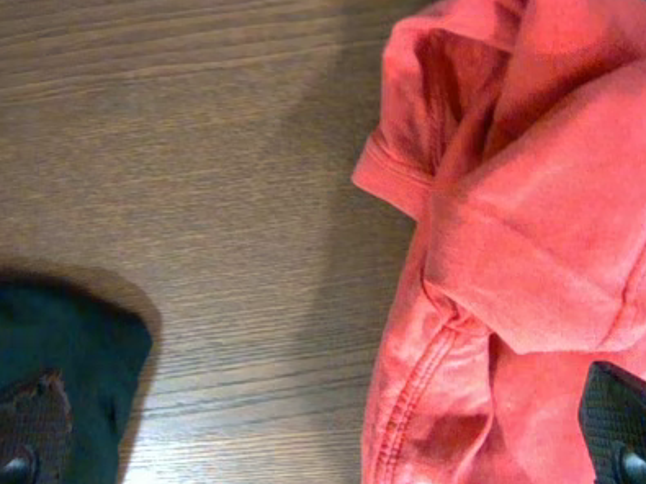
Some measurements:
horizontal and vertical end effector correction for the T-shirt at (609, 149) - 0.090 m right; 0.014 m up.
